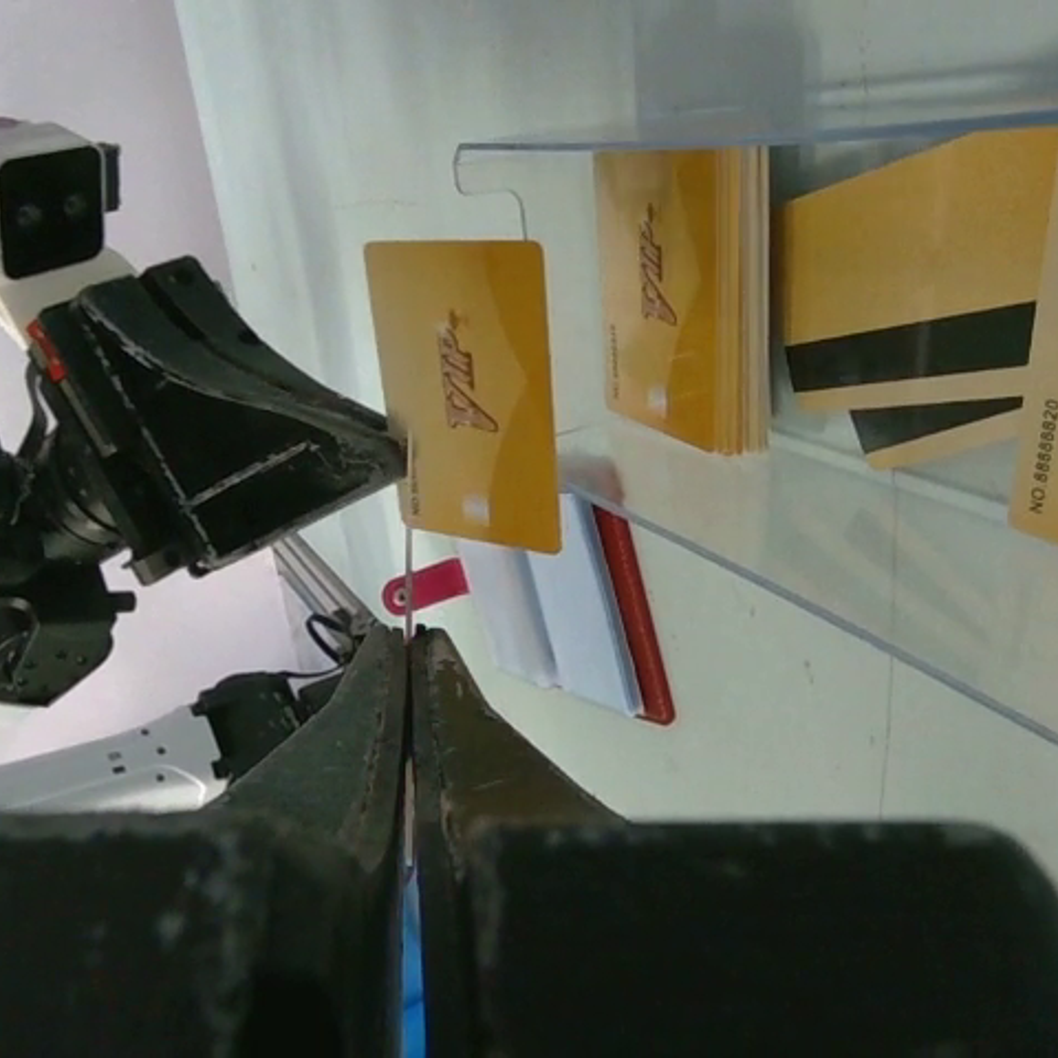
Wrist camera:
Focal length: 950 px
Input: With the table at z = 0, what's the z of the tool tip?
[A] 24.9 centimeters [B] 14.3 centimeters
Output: B
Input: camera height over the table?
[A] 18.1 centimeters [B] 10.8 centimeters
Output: A
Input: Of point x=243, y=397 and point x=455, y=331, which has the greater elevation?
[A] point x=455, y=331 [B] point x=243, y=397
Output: B
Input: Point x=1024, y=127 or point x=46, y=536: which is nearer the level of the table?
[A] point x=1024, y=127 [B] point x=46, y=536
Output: A
